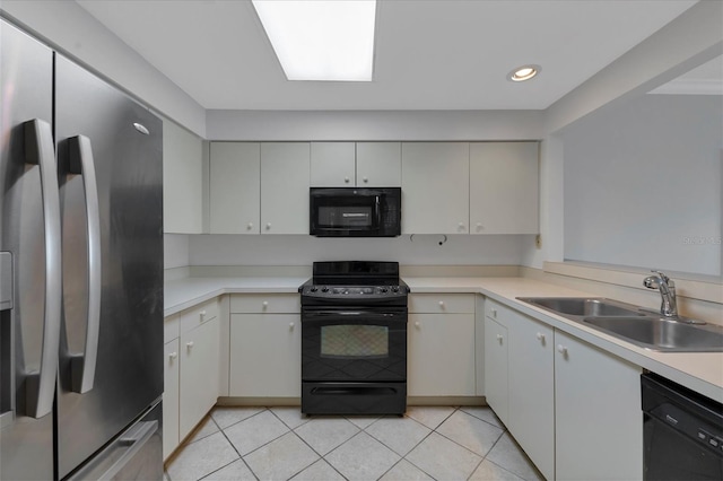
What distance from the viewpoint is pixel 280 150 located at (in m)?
2.41

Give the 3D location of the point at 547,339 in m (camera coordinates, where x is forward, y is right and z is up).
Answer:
(1.42, 0.91, -0.49)

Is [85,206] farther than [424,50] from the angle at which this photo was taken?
No

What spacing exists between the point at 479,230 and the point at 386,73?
1.43 meters

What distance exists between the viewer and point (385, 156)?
7.91 ft

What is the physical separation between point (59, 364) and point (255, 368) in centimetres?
158

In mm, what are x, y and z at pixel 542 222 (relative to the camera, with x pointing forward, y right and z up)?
(2395, 1501, 145)

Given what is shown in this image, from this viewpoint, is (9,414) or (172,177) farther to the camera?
(172,177)

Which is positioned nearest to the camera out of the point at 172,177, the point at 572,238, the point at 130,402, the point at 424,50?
the point at 130,402

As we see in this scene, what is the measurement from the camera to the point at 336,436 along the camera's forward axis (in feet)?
6.12

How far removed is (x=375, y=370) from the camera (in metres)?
2.07

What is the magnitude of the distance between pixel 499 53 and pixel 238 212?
6.98ft

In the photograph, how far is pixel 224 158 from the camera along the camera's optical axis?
2.41 metres

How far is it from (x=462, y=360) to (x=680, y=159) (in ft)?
8.04

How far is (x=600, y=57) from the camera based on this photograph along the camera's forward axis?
63.5 inches

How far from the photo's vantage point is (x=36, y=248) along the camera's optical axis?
2.07 ft

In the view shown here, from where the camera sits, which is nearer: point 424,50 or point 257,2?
point 257,2

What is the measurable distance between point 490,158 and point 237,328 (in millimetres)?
2419

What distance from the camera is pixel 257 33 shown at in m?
1.43

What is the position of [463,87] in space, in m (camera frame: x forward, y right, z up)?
(1.97, 0.70, 1.04)

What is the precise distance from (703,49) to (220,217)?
2954 millimetres

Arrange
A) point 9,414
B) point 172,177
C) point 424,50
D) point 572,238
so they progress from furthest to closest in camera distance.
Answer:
point 572,238, point 172,177, point 424,50, point 9,414

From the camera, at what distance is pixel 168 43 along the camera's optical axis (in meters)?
1.51
